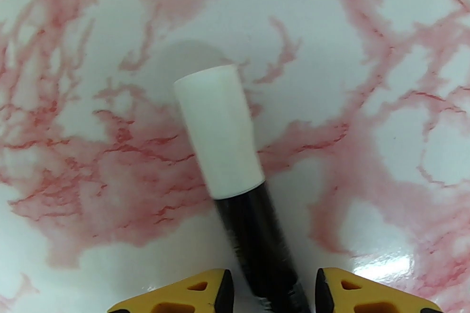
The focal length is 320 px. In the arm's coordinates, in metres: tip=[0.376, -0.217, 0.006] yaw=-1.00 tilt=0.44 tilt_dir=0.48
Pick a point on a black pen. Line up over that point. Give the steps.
Black pen: pixel (268, 254)
Where the gripper would land: (257, 270)
Gap right in the image ≈ 0.003 m
Gap up in the image ≈ 0.012 m
Image right, in the arm's axes = (cos(yaw), sin(yaw)) = (cos(-1.00), sin(-1.00)) = (0.540, -0.841)
Image up, in the arm's axes = (-sin(yaw), cos(yaw)) = (0.841, 0.540)
Move = gap right · image right + gap up · image up = 0.003 · (0.540, -0.841) + 0.012 · (0.841, 0.540) = (0.012, 0.004) m
New position = tip + move = (0.376, -0.217) + (0.012, 0.004) = (0.388, -0.213) m
Distance to move = √(0.012² + 0.004²) = 0.013 m
Lined up before moving (within 0.02 m)? 0.013 < 0.02, so yes
